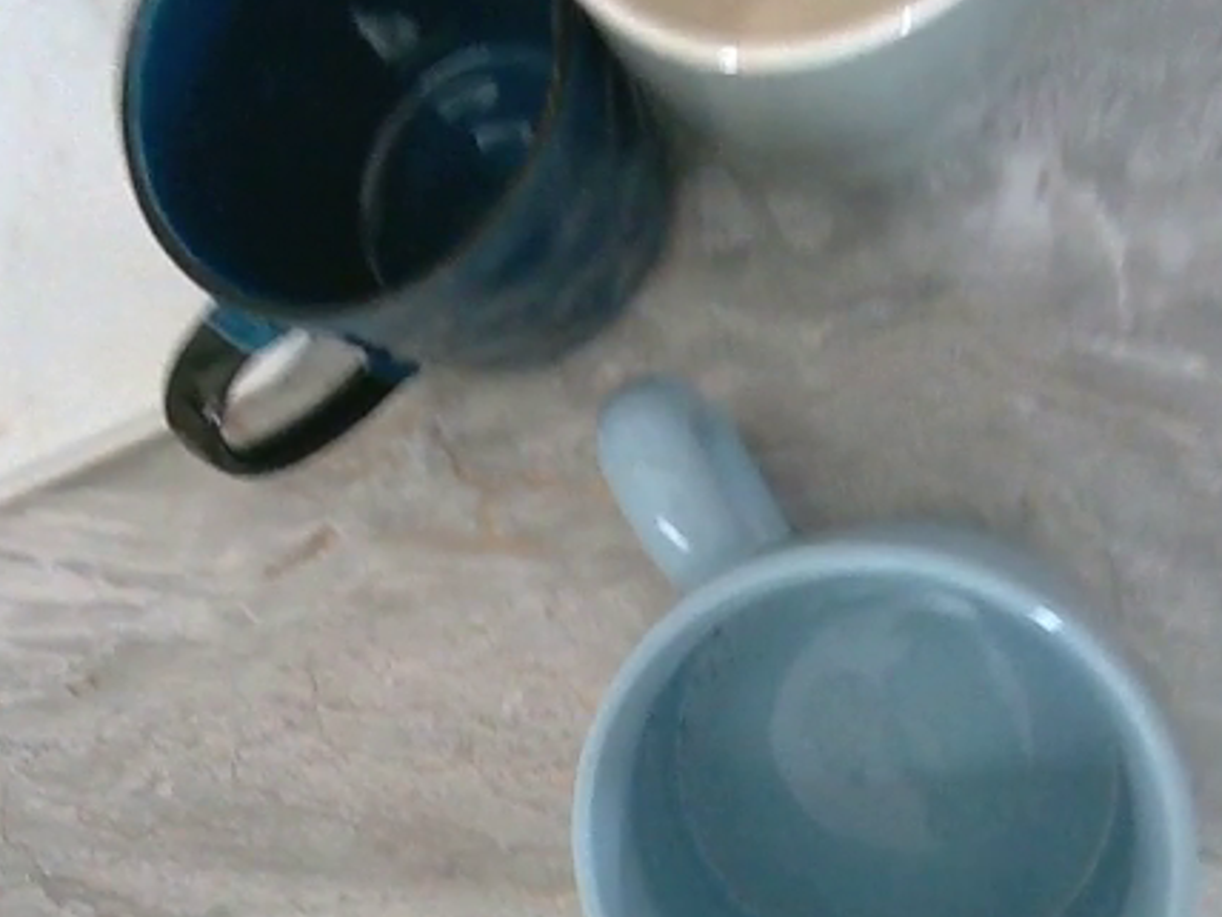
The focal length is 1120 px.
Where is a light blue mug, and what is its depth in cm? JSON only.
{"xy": [895, 804], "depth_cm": 24.0}
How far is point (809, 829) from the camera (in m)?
0.245
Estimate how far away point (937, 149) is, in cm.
23.9
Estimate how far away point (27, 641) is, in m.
0.324
